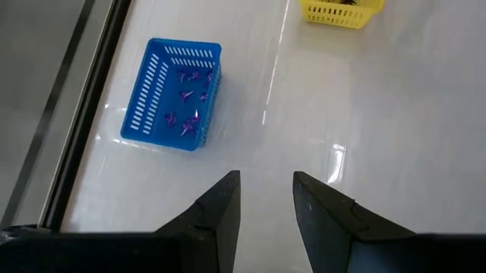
Centering the claw on the yellow basket at pixel column 339, row 12 means moving it 0.120 m right and 0.105 m up.
Depth-wise, along the approach, the blue basket at pixel column 152, row 90 lies in front of the fingers by 0.280 m.
Measured along the approach axis, the fingertips are short of the yellow basket at pixel column 339, row 12 by 0.282 m.
Relative to the jaws, the side-to-side position of the blue basket at pixel column 152, row 90 is 0.153 m left.
